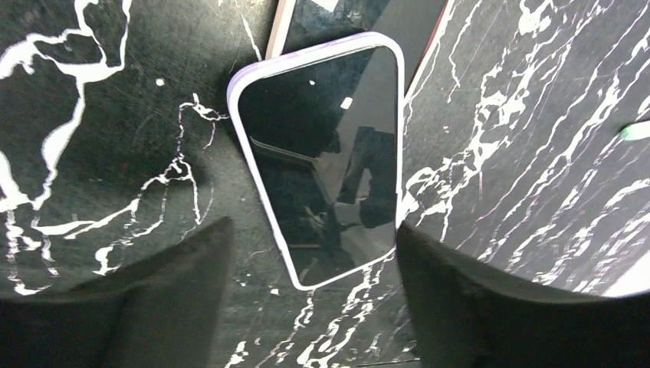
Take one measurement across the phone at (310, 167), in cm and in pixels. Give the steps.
Physical size ≈ 7.7 cm
Edges: (255, 184), (401, 142)
Apparent size = √((401 − 255)² + (184 − 142)²) = 152 px
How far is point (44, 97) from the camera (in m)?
0.120
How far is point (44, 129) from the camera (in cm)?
12.6
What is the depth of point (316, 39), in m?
0.139
